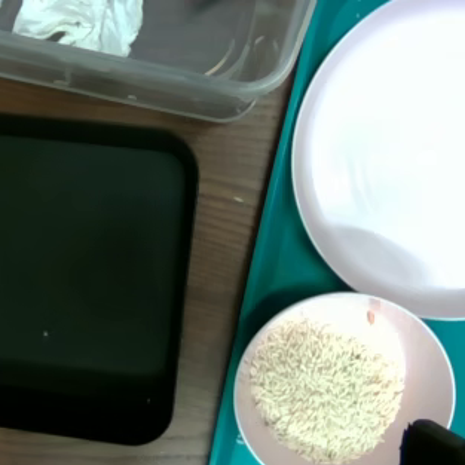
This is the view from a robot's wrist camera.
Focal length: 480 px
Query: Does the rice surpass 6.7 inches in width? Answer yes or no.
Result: No
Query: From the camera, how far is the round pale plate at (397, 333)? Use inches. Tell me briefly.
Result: Estimated at 11.5 inches.
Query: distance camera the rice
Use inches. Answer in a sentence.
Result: The camera is 11.7 inches from the rice.
